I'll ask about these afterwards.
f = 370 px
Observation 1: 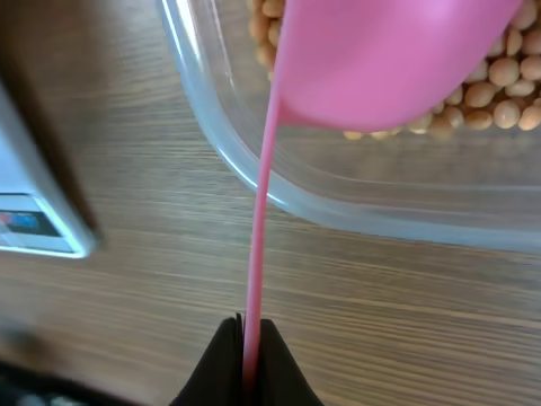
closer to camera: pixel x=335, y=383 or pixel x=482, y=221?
Pixel x=482, y=221 is in front.

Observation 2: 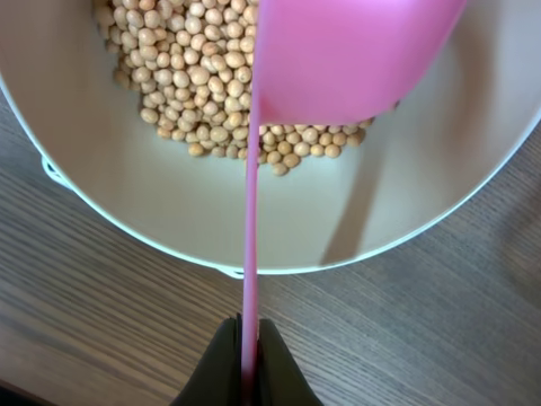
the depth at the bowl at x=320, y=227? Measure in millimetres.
146 mm, roughly.

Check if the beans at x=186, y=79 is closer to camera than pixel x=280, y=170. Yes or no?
Yes.

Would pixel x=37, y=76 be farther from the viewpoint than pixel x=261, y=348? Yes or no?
Yes.

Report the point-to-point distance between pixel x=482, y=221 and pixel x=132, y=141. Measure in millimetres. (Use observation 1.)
About 171 mm apart.

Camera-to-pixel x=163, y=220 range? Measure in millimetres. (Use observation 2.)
140 mm from the camera.

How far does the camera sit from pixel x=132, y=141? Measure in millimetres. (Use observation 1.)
The depth is 197 mm.

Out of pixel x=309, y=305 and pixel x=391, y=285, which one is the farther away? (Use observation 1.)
Farther: pixel x=309, y=305

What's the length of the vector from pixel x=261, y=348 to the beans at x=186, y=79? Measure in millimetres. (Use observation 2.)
Estimated: 114 mm.

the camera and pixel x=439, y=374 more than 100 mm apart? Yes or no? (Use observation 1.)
Yes.

